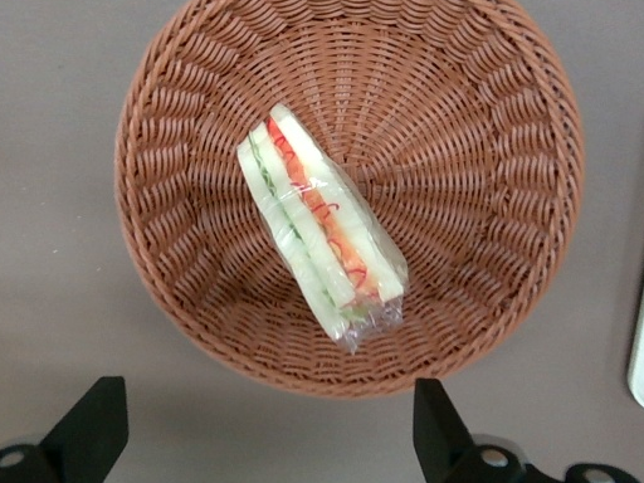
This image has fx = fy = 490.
Prompt: Please estimate how far the basket seen at column 471, row 110 lies from the surface at column 183, row 291. A rough figure will do. Spell it out.
Response: Two hundred thirty-two millimetres

Prompt: Range to the surface at column 110, row 297? A rough figure will do. Spell it out.
Response: Three hundred eighty-eight millimetres

Prompt: How far is the basket seen at column 471, row 110 from me, looking through this camera? A rough figure will do. Spell it out.
Response: Three hundred twenty-seven millimetres

